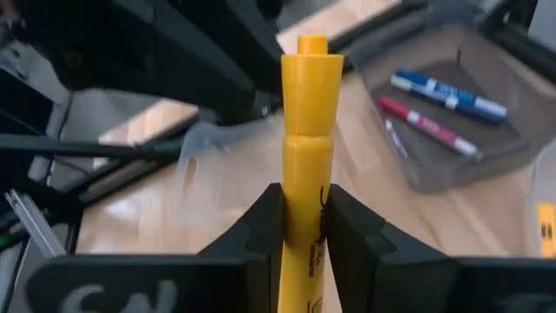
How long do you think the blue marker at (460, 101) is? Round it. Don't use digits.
fourteen centimetres

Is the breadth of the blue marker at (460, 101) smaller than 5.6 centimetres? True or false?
true

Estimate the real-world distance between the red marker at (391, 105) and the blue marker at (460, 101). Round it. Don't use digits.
eight centimetres

